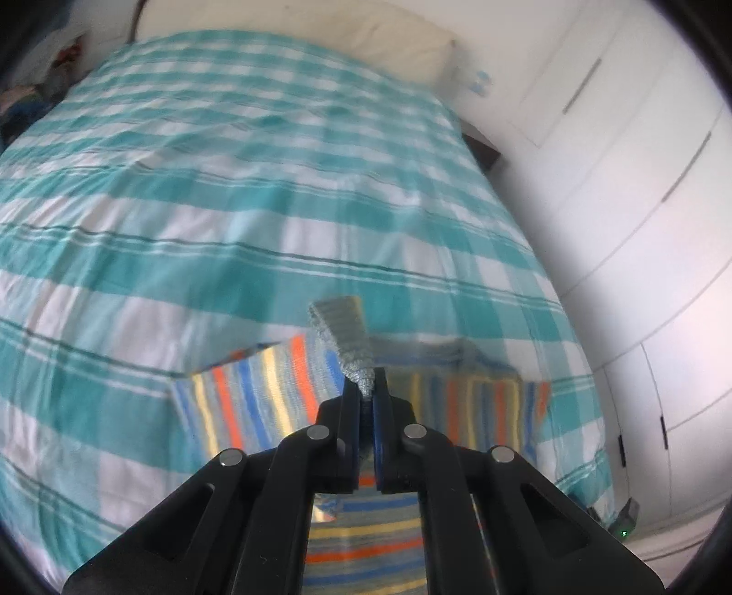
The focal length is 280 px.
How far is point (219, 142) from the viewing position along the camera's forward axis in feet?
1.53

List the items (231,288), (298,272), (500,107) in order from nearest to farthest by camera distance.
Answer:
(231,288) < (298,272) < (500,107)

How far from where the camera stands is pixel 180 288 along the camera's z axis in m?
0.27

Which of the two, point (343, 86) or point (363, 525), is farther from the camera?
point (343, 86)

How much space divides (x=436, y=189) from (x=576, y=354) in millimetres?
483

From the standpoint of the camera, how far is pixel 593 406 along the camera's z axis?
39.8 centimetres

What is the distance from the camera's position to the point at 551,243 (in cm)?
119.1

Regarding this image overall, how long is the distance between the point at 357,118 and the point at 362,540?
0.98m

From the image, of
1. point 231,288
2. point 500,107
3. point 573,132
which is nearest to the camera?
point 231,288

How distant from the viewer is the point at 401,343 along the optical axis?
0.33 meters

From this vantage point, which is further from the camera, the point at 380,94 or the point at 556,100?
the point at 556,100

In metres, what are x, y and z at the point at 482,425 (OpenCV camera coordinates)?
(0.152, 0.155, 0.310)

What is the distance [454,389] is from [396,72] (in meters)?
1.38

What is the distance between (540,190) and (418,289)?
4.513ft

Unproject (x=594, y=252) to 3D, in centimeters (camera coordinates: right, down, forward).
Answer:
(105.0, -22.8, 94.3)

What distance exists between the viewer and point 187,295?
26.8cm

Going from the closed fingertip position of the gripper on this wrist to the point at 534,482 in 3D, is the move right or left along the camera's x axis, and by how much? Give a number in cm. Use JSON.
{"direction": "right", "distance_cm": 4.4}

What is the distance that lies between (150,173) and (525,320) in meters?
0.72

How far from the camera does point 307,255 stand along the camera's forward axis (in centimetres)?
35.7

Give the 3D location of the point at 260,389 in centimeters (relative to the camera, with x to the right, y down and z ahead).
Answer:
(-9.1, 7.7, 23.3)

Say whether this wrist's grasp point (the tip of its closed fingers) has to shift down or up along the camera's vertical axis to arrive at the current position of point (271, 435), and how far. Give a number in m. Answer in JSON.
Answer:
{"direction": "down", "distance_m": 0.080}

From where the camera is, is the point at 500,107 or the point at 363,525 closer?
the point at 363,525

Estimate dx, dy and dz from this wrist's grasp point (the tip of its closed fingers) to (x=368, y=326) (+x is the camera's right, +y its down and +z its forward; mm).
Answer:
(8, -7, 201)

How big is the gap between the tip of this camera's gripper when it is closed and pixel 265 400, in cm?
13.9

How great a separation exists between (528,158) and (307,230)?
5.216 feet

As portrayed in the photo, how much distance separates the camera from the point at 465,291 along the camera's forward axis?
1.391 ft

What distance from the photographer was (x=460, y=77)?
46.65 inches
